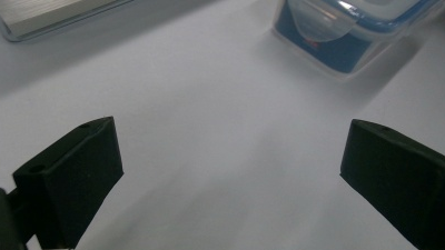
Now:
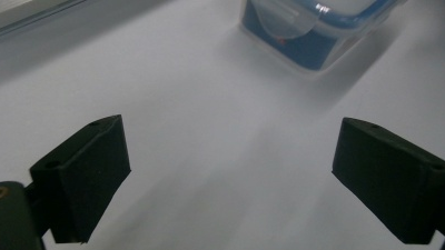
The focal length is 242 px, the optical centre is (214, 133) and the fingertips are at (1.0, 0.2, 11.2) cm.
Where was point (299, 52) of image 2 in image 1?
[332, 55]
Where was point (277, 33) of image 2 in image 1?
[312, 37]
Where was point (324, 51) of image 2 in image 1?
[357, 54]
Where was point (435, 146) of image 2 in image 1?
out of view
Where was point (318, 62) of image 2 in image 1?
[350, 65]
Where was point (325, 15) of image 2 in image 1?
[362, 19]
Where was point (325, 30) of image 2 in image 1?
[361, 34]
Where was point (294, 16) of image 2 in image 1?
[331, 19]
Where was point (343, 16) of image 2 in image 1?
[379, 20]
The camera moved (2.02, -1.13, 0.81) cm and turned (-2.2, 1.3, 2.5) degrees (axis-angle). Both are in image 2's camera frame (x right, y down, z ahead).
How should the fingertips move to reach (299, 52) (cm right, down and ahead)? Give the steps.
Match in image 1: (332, 55)
Lens distortion: small
Without the rotation = (332, 55) rotated by (2.2, -1.3, -2.5) degrees = (323, 41)
Parallax in x = 323 - 299 = 24 px
Pixels from centre = 323 - 214 = 109 px
Depth = (focal length × move right - pixels from centre × move ahead) / parallax = (242 × 2.02 - 109 × 0.81) / 24 = (488.84 - 88.29) / 24 = 400.55 / 24 = 16.7 cm
Right of the camera = (x - centre x) × depth / focal length = (299 - 214) × 16.7 / 242 = 5.9 cm
Down from the camera = (y - centre y) × depth / focal length = (52 - 133) × 16.7 / 242 = -5.6 cm
Offset = (right, down, depth) - fingertips = (5.9, -5.6, 16.7) - (1.0, 0.2, 11.2) = (4.9, -5.8, 5.5) cm
Between the fingers? no
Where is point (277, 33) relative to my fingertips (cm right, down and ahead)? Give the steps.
Match in image 1: (312, 37)
Lens distortion: small
Without the rotation = (312, 37) rotated by (2.2, -1.3, -2.5) degrees = (303, 23)
Parallax in x = 303 - 277 = 26 px
Pixels from centre = 303 - 214 = 89 px
Depth = (focal length × move right - pixels from centre × move ahead) / parallax = (242 × 2.02 - 89 × 0.81) / 26 = (488.84 - 72.09) / 26 = 416.75 / 26 = 16.0 cm
Right of the camera = (x - centre x) × depth / focal length = (277 - 214) × 16.0 / 242 = 4.2 cm
Down from the camera = (y - centre y) × depth / focal length = (33 - 133) × 16.0 / 242 = -6.6 cm
Offset = (right, down, depth) - fingertips = (4.2, -6.6, 16.0) - (1.0, 0.2, 11.2) = (3.2, -6.8, 4.8) cm
Between the fingers? no
